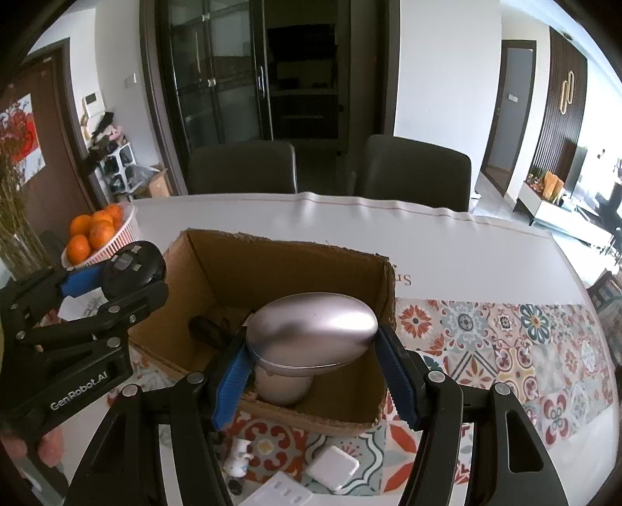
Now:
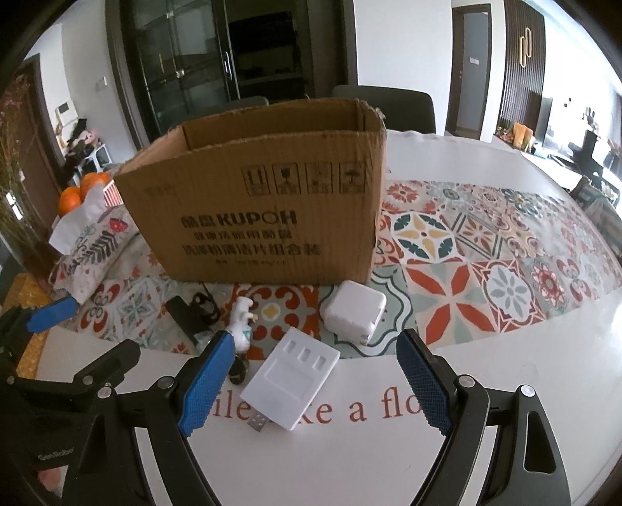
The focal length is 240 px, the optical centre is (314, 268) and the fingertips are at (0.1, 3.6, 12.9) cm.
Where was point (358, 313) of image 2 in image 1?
[333, 475]
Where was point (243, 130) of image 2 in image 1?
[252, 259]
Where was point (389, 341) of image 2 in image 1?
[355, 486]
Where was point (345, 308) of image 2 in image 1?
[324, 468]
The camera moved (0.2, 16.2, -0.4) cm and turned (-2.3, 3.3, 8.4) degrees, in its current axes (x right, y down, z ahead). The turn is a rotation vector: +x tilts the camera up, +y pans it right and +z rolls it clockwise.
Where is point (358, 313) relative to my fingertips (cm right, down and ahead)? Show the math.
In image 1: (333, 475)
Lens distortion: too large to triangulate
Depth ≈ 18.6 cm
Right of the camera = (x − centre x) × depth / focal length = (358 − 314) × 18.6 / 240 = 3.4 cm
Down from the camera = (y − centre y) × depth / focal length = (313 − 268) × 18.6 / 240 = 3.5 cm
Offset = (right, down, depth) − fingertips = (3.4, 3.5, 18.6) − (0.1, 3.6, 12.9) = (3.3, -0.1, 5.7) cm
If I closed now, would that point be between the fingertips? no
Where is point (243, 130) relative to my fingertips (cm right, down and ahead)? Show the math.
In image 1: (252, 259)
Lens distortion: too large to triangulate
Depth ≈ 24.7 cm
Right of the camera ≈ -8.5 cm
Down from the camera ≈ -16.6 cm
Offset = (right, down, depth) − fingertips = (-8.5, -16.6, 24.7) − (0.1, 3.6, 12.9) = (-8.6, -20.2, 11.8) cm
If I closed now, would that point be between the fingertips? no
